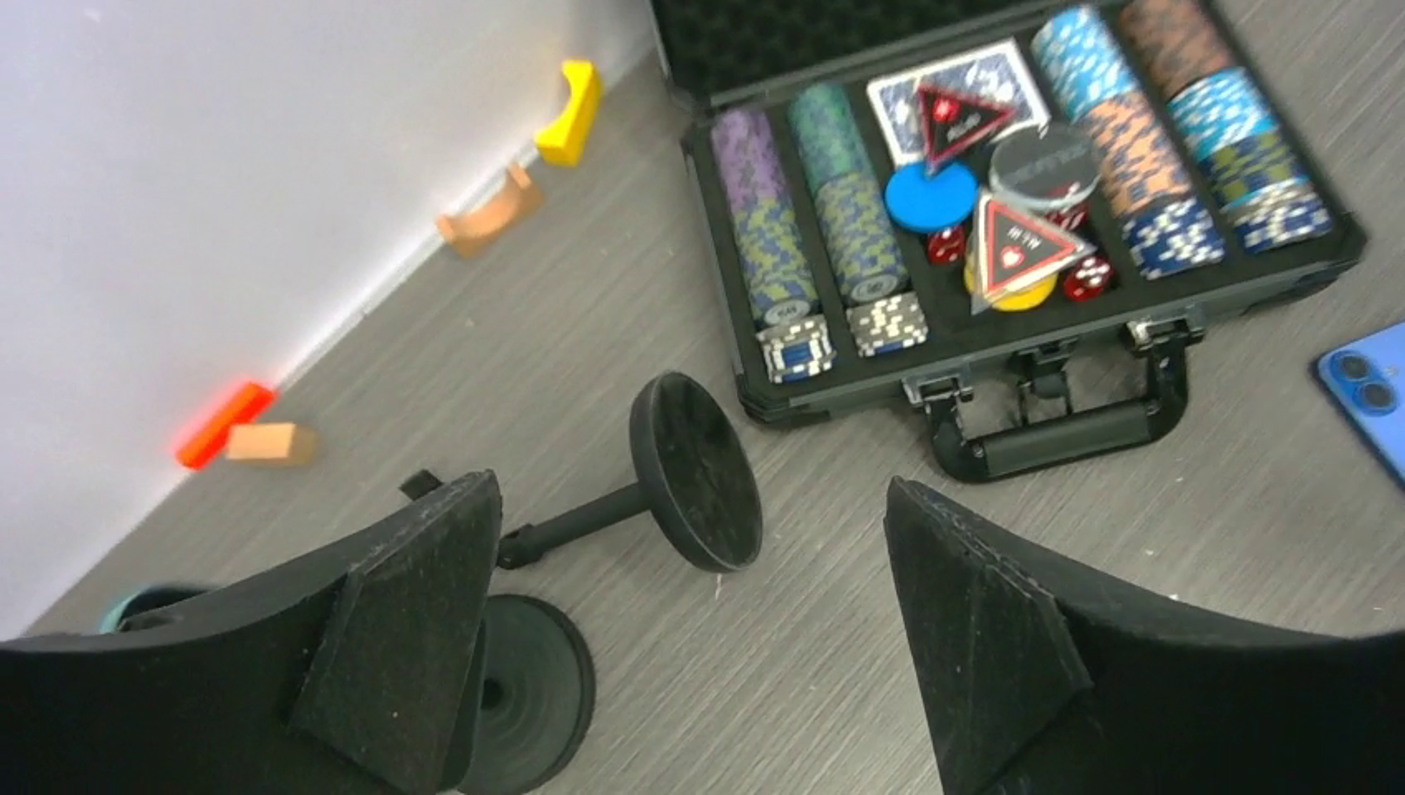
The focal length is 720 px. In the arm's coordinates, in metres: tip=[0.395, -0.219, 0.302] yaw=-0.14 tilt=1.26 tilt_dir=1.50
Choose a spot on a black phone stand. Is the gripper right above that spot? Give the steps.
Black phone stand: pixel (696, 472)
Going straight down, the gripper lands at: (803, 610)
Offset right in the image ≈ -0.047 m
Offset up in the image ≈ 0.065 m
Image right, in the arm's axes = (cos(yaw), sin(yaw)) = (cos(-0.14), sin(-0.14)) = (0.990, -0.140)
Image up, in the arm's axes = (-sin(yaw), cos(yaw)) = (0.140, 0.990)
Move = offset right · image right + offset up · image up = -0.047 · (0.990, -0.140) + 0.065 · (0.140, 0.990) = (-0.037, 0.071) m
Target = tip + move = (0.395, -0.219) + (-0.037, 0.071) = (0.358, -0.148) m
Length of the move = √((-0.037)² + 0.071²) = 0.080 m
Lined up (within 0.02 m)? 0.080 ≥ 0.02, so no
